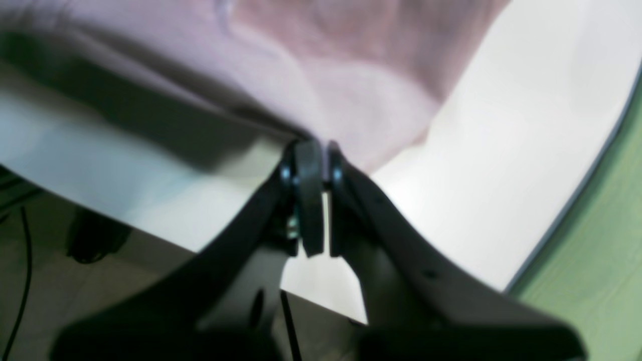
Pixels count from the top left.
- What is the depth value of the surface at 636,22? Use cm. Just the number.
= 19.2
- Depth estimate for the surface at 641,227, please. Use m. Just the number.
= 0.259
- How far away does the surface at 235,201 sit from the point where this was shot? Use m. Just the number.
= 0.150
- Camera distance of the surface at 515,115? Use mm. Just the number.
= 186
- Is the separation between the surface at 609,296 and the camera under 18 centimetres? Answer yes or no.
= no
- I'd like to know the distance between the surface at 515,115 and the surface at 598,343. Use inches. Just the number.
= 11.9
